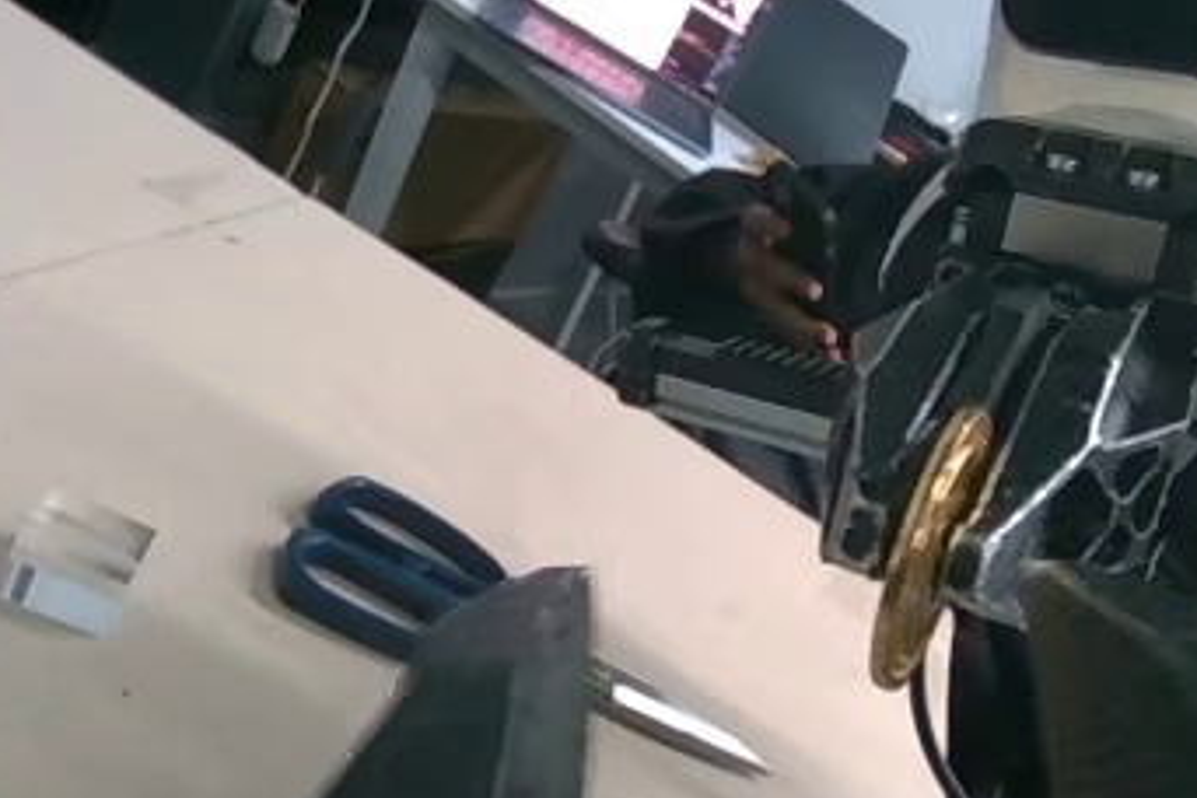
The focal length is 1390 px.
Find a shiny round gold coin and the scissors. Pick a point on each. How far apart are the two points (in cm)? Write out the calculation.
Shiny round gold coin: pixel (943, 502), depth ~ 13.6 cm
Scissors: pixel (414, 565), depth ~ 44.0 cm
Gap in the image plane ~ 11.2 cm
Depth gap = 44.0 - 13.6 = 30.4 cm
Total distance = sqrt(gap in the image plane**2 + depth gap**2) = sqrt(11.2**2 + 30.4**2) = 32.4 cm
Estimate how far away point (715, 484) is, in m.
0.662
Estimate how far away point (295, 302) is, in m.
0.570
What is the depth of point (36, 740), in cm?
30.9
